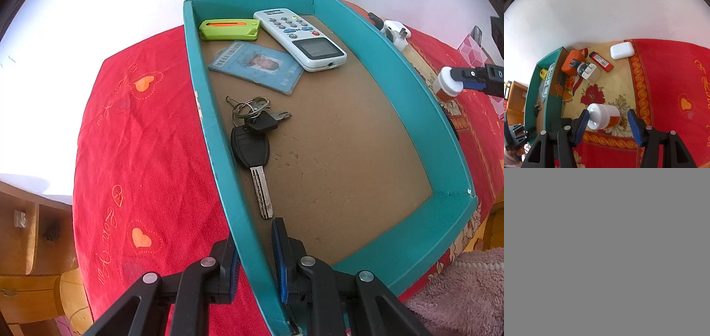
At what distance from the camera does the bottle at (603,116) appear? In cm, please. A rough figure will do. Return JSON.
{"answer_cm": 11}
which is nearer, the tabletop at (671,81) or the point at (582,97)
Return JSON.
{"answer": "tabletop at (671,81)"}
From where this photo was taken, how far away is the point at (627,20)? In cm, please. A rough figure will do. Return JSON.
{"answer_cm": 16}
Does the point at (572,115) sit beyond the 8 cm mark from the camera? Return JSON.
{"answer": true}
Compared to the point at (619,120), how much farther from the lens is the point at (549,35)? In cm, please. A rough figure will do. Return JSON.
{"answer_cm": 5}
